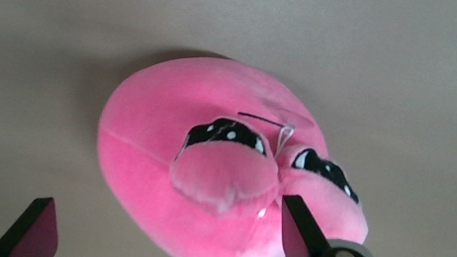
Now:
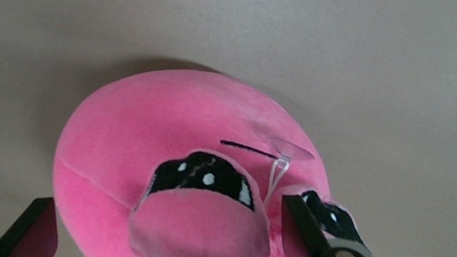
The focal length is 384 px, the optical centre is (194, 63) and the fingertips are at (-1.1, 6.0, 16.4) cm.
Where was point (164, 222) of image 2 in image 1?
[199, 164]
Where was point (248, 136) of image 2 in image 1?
[260, 109]
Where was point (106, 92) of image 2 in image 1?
[140, 75]
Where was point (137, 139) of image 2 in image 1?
[170, 111]
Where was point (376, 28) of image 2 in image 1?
[371, 21]
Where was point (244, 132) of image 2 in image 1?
[257, 106]
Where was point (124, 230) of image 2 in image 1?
[163, 181]
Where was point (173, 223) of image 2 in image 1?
[206, 164]
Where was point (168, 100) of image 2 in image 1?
[194, 81]
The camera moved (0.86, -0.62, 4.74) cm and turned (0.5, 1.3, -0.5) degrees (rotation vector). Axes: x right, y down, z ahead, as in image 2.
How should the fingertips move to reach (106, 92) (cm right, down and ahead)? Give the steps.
Same point in image 1: (140, 75)
Lens distortion: small
With the camera's turn undone = (140, 75) rotated by (-0.5, -1.3, 0.5) degrees = (131, 78)
Parallax in x = 131 - 106 = 25 px
Pixels from centre = 131 - 194 = -63 px
Depth = (focal length * move right - pixels from centre * move ahead) / parallax = (384 * 0.86 - (-63) * 4.74) / 25 = (330.24 - (-298.62)) / 25 = 628.86 / 25 = 25.2 cm
Right of the camera = (x - centre x) * depth / focal length = (106 - 194) * 25.2 / 384 = -5.8 cm
Down from the camera = (y - centre y) * depth / focal length = (92 - 63) * 25.2 / 384 = 1.9 cm
Offset = (right, down, depth) - fingertips = (-5.8, 1.9, 25.2) - (-1.1, 6.0, 16.4) = (-4.7, -4.1, 8.8) cm
Would the fingertips close on that exact spot? no
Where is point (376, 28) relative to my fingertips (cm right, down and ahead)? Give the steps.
Same point in image 1: (371, 21)
Lens distortion: small
With the camera's turn undone = (371, 21) rotated by (-0.5, -1.3, 0.5) degrees = (361, 26)
Parallax in x = 361 - 376 = -15 px
Pixels from centre = 361 - 194 = 167 px
Depth = (focal length * move right - pixels from centre * move ahead) / parallax = (384 * 0.86 - 167 * 4.74) / (-15) = (330.24 - 791.58) / (-15) = -461.34 / (-15) = 30.8 cm
Right of the camera = (x - centre x) * depth / focal length = (376 - 194) * 30.8 / 384 = 14.6 cm
Down from the camera = (y - centre y) * depth / focal length = (28 - 63) * 30.8 / 384 = -2.8 cm
Offset = (right, down, depth) - fingertips = (14.6, -2.8, 30.8) - (-1.1, 6.0, 16.4) = (15.7, -8.8, 14.4) cm
Would the fingertips close on that exact spot? no
